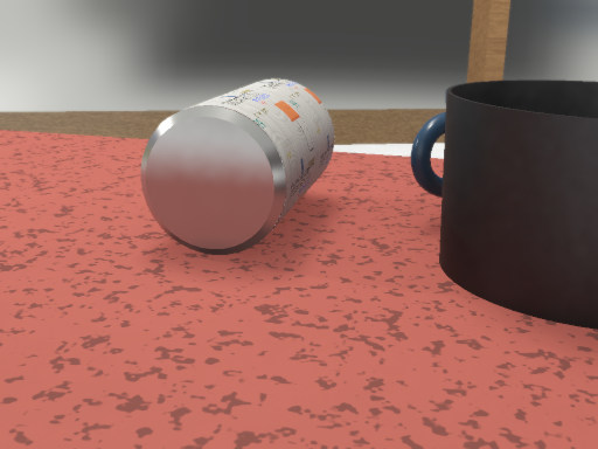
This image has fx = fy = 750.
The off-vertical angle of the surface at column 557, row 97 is 2°.
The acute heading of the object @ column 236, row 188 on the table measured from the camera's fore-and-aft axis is 13°.
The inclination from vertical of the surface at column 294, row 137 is 28°.
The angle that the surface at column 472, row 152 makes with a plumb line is 2°.
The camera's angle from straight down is 73°.
